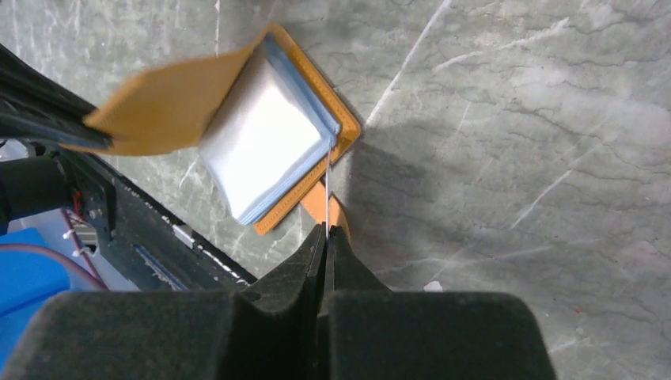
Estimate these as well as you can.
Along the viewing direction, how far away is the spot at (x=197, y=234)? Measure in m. 0.286 metres
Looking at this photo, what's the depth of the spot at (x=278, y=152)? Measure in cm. 18.7 centimetres
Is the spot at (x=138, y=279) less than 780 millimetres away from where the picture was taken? yes
